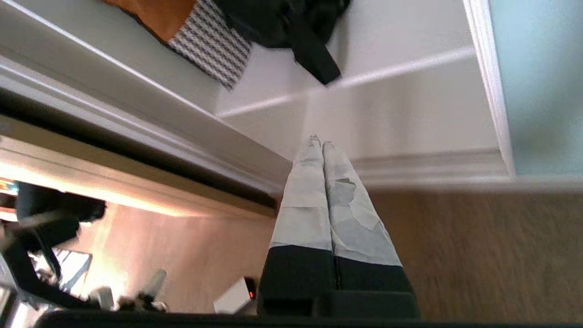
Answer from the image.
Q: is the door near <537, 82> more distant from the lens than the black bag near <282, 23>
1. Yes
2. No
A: 2
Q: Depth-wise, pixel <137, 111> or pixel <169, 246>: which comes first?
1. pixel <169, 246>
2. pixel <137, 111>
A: 2
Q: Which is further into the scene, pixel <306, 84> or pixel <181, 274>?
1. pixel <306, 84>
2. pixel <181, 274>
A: 2
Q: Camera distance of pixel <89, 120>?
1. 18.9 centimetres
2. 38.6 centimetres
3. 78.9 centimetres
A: 3
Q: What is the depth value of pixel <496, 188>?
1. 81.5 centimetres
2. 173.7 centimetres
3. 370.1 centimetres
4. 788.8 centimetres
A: 1
